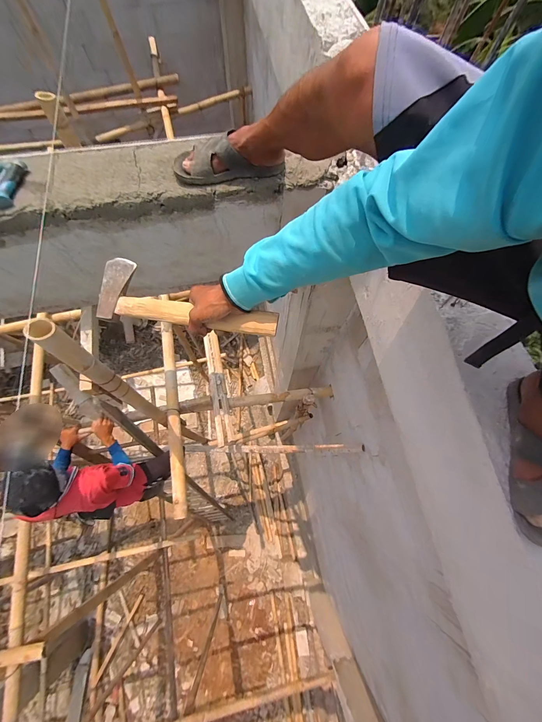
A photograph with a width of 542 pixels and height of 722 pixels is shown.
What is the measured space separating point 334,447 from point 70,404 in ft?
4.48

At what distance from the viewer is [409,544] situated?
117.5cm

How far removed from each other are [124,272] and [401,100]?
1.566ft

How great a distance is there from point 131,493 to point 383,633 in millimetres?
1545

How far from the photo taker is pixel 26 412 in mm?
1320

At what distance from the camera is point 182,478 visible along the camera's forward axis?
1.47m

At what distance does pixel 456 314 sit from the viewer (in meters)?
0.57

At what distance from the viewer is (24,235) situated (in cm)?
71.3

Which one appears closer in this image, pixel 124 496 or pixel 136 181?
pixel 136 181

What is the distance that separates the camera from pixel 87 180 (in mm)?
698

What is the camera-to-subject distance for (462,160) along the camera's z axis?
0.21 metres

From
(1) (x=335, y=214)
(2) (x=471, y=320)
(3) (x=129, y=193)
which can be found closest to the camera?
(1) (x=335, y=214)

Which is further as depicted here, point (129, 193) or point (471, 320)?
point (129, 193)

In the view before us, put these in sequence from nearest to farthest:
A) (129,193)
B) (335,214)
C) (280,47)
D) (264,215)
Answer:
(335,214), (129,193), (264,215), (280,47)

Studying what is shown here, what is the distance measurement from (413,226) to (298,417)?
2060mm

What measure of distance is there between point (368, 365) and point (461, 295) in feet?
2.48

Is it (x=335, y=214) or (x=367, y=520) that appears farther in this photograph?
(x=367, y=520)

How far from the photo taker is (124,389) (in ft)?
3.42

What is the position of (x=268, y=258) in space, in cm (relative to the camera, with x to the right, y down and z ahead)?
(-0.3, -14.3, 40.0)

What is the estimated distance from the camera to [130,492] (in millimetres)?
1694

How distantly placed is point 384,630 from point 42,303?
2.11 m

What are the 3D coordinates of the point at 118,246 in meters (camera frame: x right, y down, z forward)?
(-0.423, -0.319, 0.802)

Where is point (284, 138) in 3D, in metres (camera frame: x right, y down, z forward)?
(0.023, -0.398, 0.514)
